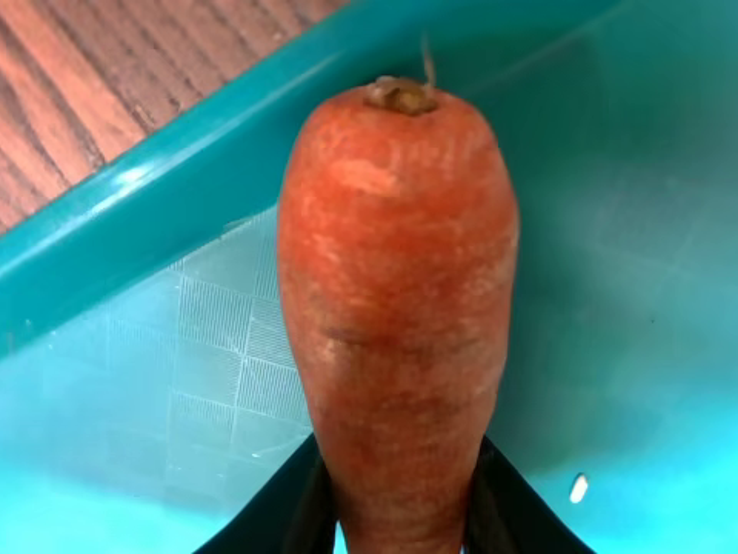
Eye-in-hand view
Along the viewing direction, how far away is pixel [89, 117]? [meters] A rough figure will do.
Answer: 0.08
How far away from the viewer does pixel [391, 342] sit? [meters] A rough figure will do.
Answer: 0.06
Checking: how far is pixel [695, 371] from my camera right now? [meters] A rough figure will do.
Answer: 0.08
